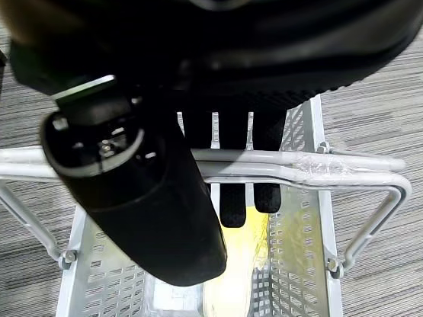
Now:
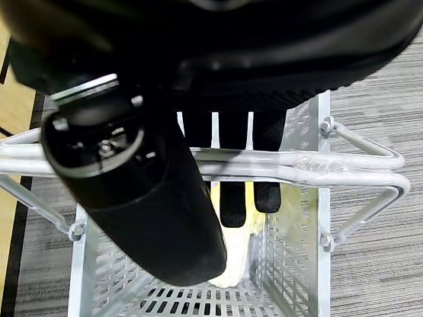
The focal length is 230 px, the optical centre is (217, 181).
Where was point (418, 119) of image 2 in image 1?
[358, 125]
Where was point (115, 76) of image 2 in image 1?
on the gripper
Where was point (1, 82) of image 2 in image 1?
out of view
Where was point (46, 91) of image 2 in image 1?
on the gripper
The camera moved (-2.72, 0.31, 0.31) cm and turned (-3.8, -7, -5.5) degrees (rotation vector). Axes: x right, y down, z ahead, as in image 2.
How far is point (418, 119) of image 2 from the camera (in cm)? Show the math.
In image 1: (358, 125)
Lens distortion: small
With the camera's turn undone = (358, 125) rotated by (3.8, 7, 5.5) degrees = (409, 119)
Parallax in x = 409 − 418 = -9 px, too small to triangulate
Estimated depth ≈ 74.7 cm
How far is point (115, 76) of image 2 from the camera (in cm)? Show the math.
In image 1: it moves with the camera, so can't triangulate
Estimated depth ≈ 5.1 cm
